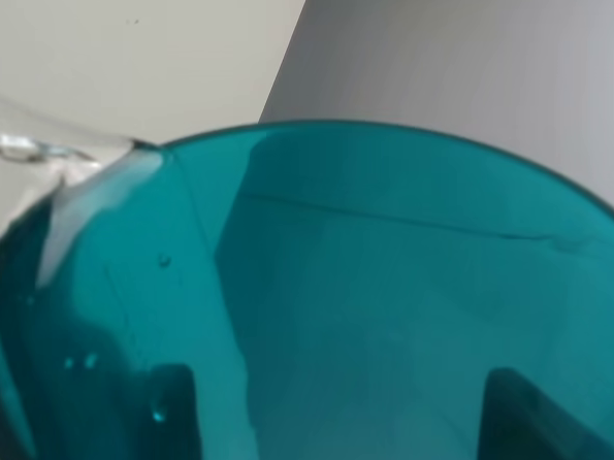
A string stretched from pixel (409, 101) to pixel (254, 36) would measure 6in.
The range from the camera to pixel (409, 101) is 20in.
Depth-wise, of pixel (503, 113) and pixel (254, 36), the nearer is pixel (254, 36).
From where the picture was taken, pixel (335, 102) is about 21in away.
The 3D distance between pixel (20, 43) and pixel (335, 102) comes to 14in.
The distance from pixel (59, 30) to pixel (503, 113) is 13in.
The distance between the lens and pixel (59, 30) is 10in.
